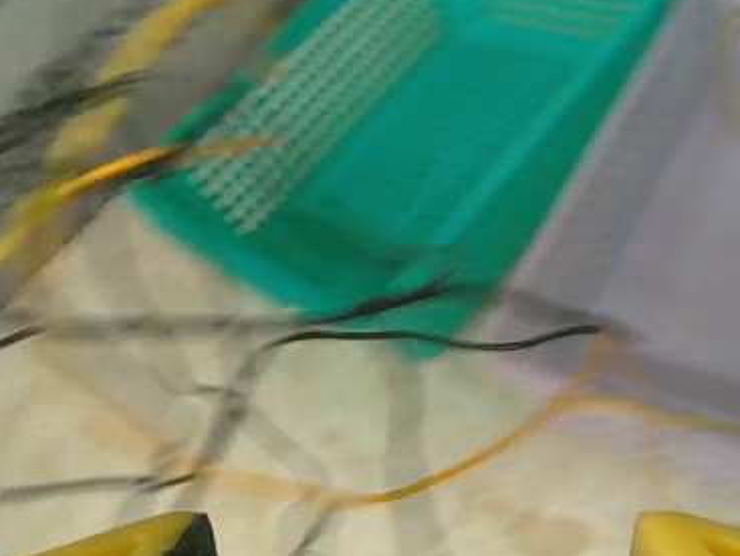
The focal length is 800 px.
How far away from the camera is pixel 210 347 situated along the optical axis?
0.571 m

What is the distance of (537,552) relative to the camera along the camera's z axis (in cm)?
39.1

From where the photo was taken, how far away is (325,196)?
615 millimetres

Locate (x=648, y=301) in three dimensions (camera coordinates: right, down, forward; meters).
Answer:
(0.160, 0.013, 0.449)

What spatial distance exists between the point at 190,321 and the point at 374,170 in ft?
0.585

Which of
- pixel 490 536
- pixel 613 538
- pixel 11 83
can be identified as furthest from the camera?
pixel 11 83

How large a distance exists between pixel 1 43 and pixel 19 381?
0.959 feet

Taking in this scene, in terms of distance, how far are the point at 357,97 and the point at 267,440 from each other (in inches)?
11.25

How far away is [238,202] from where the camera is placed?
0.595 m

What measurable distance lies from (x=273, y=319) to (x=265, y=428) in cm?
8.7

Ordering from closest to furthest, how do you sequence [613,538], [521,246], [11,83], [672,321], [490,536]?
[613,538] → [490,536] → [672,321] → [521,246] → [11,83]

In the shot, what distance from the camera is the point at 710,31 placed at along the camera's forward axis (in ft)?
1.668

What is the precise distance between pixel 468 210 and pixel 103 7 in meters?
0.502

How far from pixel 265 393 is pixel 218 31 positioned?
18.41 inches

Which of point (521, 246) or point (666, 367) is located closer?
point (666, 367)

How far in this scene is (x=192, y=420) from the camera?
21.04 inches

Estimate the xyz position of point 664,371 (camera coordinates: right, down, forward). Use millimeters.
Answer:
(158, 50, 418)

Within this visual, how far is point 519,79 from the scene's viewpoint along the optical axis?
0.611 meters

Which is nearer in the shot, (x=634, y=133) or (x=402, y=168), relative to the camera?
(x=634, y=133)

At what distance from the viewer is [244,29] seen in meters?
0.858

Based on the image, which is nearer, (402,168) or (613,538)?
(613,538)

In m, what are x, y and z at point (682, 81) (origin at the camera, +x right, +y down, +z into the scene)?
(0.198, -0.125, 0.487)

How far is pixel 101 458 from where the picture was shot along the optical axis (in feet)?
1.795
